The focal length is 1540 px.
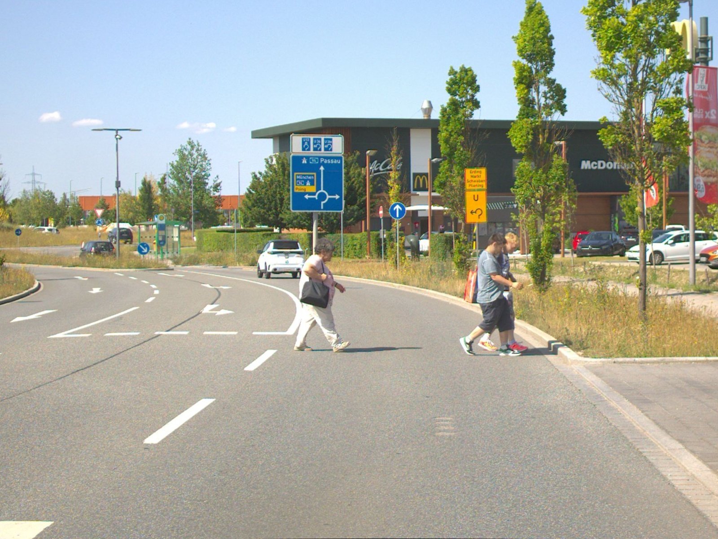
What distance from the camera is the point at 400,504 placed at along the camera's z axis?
8789 millimetres

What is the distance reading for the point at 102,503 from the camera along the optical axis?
28.5 feet

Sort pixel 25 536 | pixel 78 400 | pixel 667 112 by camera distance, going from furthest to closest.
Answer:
pixel 667 112, pixel 78 400, pixel 25 536

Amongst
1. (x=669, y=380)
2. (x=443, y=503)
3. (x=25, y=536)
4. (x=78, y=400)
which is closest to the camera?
(x=25, y=536)

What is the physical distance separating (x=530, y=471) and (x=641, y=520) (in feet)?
6.18

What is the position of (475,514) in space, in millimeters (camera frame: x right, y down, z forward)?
(649, 1356, 8550)

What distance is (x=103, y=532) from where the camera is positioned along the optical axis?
791cm

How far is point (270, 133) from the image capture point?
70253mm

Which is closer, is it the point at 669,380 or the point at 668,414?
the point at 668,414

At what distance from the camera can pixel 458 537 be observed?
782 cm

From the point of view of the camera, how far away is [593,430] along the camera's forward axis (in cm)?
1224

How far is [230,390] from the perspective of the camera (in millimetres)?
15080

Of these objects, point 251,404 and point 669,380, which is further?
point 669,380

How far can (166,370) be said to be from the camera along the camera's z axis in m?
17.3

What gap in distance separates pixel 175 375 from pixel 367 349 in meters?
4.44

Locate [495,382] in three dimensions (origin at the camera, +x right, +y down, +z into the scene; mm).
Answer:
(1423, 1178, 16059)

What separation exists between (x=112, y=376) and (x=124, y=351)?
11.0 feet

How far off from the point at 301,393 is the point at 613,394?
9.97 ft

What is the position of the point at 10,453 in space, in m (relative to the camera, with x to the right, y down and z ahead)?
(-2.43, 1.27, 10.75)

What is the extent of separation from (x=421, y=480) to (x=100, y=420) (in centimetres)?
389

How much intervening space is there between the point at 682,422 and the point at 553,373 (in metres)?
4.73

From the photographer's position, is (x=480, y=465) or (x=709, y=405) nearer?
(x=480, y=465)

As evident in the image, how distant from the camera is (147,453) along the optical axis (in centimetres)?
1080
